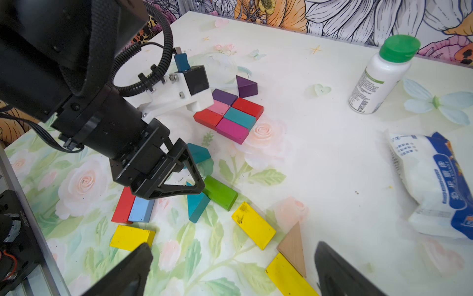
The tan triangle seen at (295, 246) or the purple triangle seen at (245, 85): which one is farther away from the camera?
Answer:
The purple triangle is further away.
One of the yellow blocks: how wide, in cm? A rough figure will do.
Answer:
My estimate is 3 cm.
